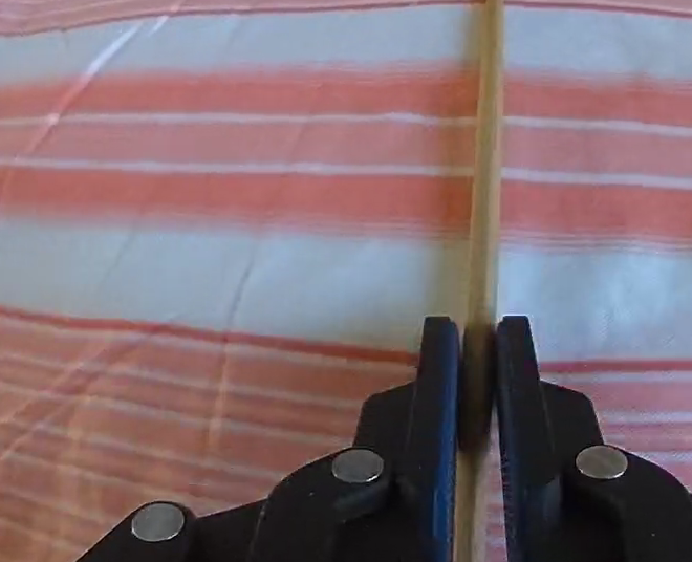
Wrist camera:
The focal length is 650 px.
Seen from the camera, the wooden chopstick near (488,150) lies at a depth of 5.8 inches.
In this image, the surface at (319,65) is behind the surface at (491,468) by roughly 2.3 inches.
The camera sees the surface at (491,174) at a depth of 5.7 inches.
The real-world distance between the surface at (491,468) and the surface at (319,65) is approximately 4.6 inches.
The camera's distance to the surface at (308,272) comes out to 5.6 inches.
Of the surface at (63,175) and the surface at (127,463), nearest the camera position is the surface at (127,463).
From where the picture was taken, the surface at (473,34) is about 6.7 inches away.
